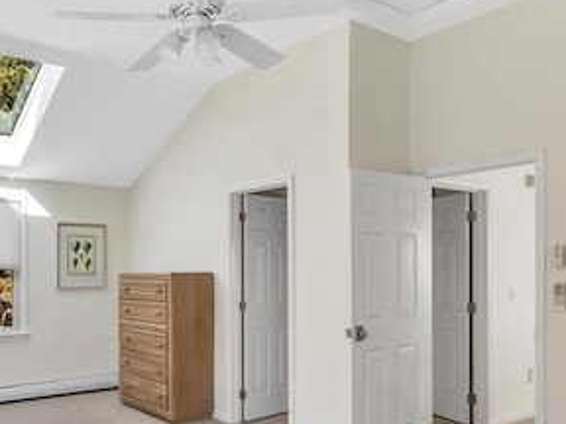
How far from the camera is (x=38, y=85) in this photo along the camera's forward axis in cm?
495

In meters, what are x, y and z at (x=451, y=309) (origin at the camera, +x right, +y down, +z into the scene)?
(1.40, 0.85, 5.22)

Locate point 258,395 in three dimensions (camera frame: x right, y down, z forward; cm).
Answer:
(-23, 161, 498)

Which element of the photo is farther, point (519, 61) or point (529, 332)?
point (529, 332)

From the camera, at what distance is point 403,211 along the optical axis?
165 inches

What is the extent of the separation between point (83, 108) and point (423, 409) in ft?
11.9

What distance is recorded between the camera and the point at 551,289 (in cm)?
359

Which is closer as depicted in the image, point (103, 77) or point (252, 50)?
point (252, 50)

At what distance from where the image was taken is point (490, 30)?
399 cm

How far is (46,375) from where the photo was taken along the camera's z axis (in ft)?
18.2

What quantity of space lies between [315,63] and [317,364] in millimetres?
2086

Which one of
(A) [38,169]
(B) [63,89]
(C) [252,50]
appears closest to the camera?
(C) [252,50]

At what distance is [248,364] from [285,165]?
177 centimetres

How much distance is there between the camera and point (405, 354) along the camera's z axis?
413 cm

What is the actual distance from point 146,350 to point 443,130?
302 cm

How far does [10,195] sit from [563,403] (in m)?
4.89

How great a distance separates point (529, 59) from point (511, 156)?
1.83 feet

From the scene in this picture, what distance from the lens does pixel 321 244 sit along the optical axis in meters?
4.11

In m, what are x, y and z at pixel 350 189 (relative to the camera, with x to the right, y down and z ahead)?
(0.41, -0.13, 3.89)

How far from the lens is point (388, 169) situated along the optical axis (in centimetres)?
422

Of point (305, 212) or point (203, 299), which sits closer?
point (305, 212)

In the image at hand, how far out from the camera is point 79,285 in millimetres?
5913

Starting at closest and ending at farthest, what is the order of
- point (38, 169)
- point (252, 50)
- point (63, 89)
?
point (252, 50), point (63, 89), point (38, 169)
